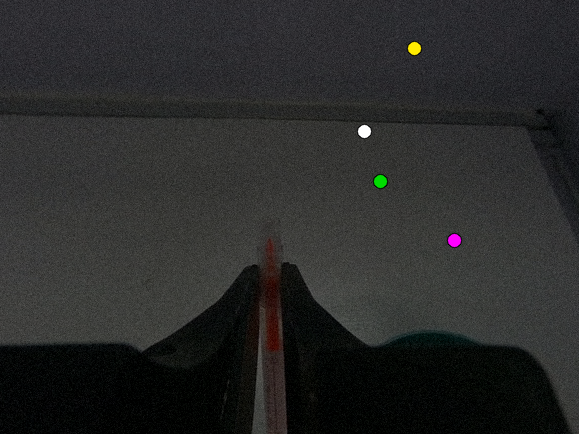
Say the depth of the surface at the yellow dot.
0.45 m
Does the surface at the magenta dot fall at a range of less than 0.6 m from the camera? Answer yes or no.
yes
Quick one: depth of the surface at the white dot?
0.47 m
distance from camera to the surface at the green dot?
0.44 m
